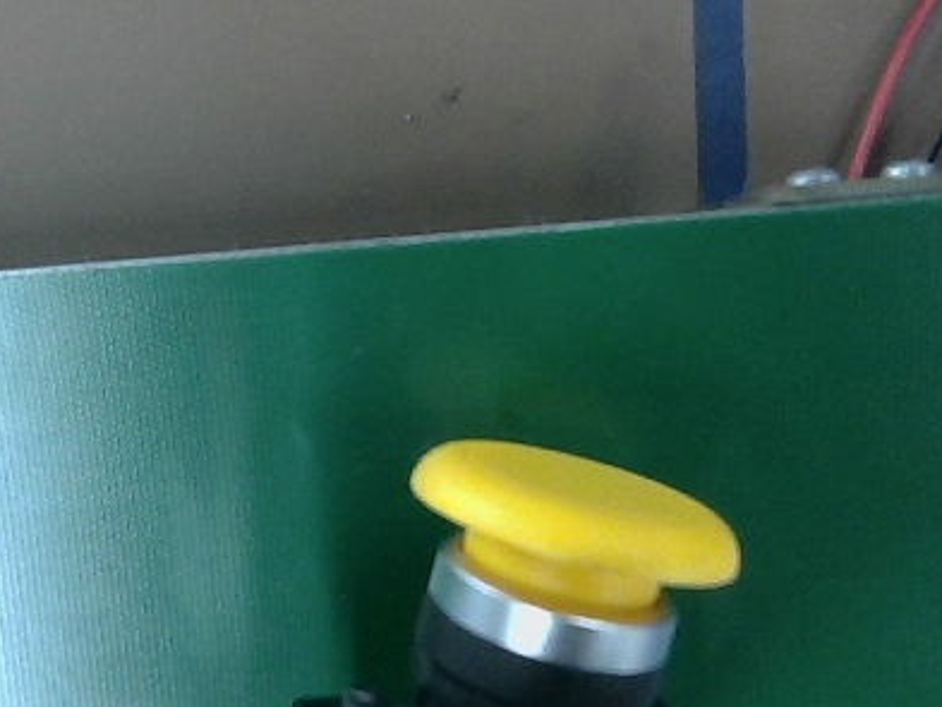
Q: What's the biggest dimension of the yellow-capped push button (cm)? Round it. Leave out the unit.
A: 4
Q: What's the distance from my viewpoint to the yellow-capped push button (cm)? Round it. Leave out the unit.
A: 14
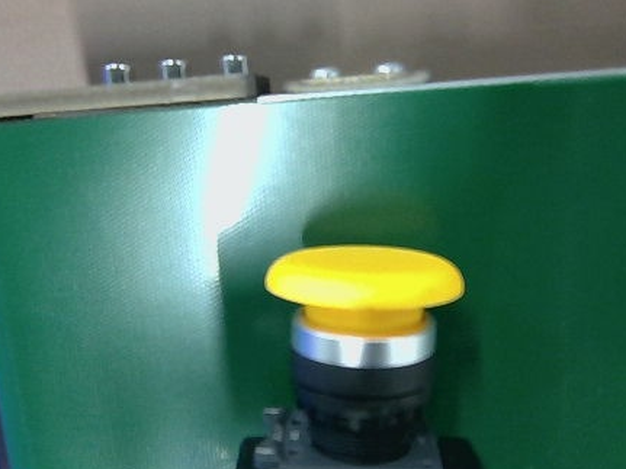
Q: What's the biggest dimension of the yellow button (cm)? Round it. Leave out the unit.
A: 4
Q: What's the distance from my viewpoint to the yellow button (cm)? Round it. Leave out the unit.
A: 13
